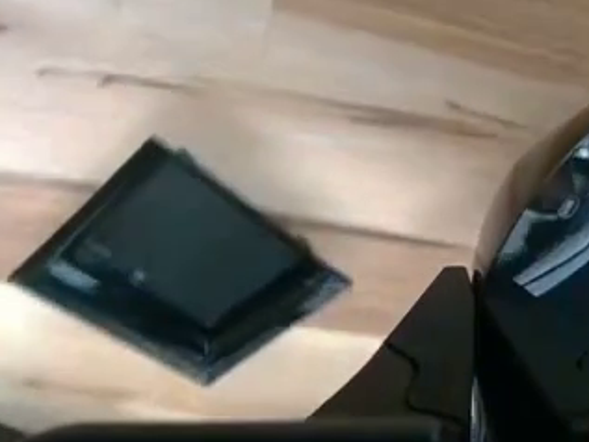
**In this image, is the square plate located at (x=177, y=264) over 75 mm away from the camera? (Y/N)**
Y.

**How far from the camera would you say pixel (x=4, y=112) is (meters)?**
Around 0.158 m.

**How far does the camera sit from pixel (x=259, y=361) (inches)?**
Around 8.2 in.

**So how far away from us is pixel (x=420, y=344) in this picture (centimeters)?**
Around 7.3 cm.

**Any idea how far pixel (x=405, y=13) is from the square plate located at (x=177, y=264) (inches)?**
Around 3.7 in.

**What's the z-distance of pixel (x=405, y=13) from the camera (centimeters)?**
Around 13.1 cm.

